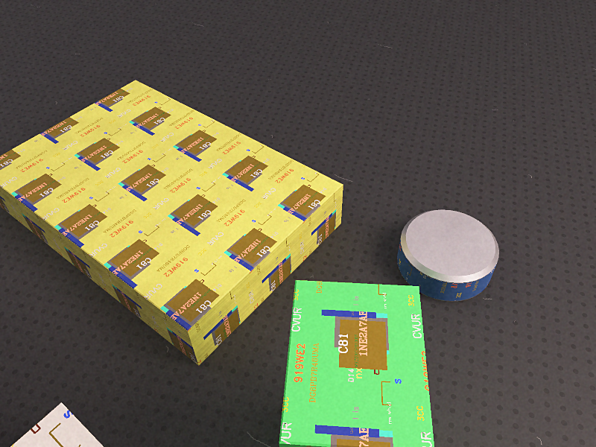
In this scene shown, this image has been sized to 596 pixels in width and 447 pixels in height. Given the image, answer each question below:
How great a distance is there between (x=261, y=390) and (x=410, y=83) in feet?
1.518

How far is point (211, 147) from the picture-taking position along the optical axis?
0.531 metres

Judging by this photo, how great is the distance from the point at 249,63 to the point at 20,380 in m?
0.498

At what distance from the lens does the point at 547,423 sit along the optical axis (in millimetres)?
389

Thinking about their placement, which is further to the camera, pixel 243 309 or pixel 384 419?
pixel 243 309

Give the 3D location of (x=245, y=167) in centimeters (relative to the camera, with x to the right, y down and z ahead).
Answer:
(-5.0, -5.4, 50.9)

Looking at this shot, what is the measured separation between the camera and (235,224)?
1.502 feet

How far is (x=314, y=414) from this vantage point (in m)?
0.232

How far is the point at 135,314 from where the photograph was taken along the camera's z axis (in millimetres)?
457

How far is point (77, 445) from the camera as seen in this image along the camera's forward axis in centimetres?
31.7

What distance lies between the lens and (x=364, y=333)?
0.259 meters

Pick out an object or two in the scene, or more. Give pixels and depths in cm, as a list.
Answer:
- box [170,211]: 47.1 cm
- can [447,255]: 45.5 cm

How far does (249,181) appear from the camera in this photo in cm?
49.5

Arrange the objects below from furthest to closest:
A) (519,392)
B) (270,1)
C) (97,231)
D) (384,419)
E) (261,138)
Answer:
(270,1), (261,138), (97,231), (519,392), (384,419)

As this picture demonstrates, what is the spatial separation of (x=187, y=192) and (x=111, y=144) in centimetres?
11.4

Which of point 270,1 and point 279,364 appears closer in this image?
point 279,364

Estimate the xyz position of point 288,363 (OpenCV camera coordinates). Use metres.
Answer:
(-0.004, 0.066, 0.248)

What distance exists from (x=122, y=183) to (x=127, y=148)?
5.2cm
